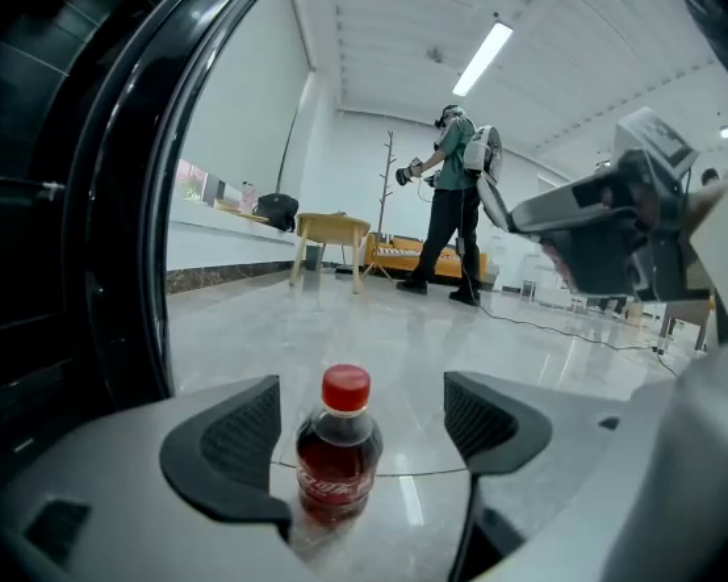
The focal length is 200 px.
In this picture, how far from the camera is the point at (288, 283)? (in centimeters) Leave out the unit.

128.0

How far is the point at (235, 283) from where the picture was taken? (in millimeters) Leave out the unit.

1040

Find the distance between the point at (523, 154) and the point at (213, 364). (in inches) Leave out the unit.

195.0

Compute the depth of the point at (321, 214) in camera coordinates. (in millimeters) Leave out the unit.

1093

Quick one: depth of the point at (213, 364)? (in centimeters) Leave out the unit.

32.4

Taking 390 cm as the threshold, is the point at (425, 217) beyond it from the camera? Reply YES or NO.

NO.

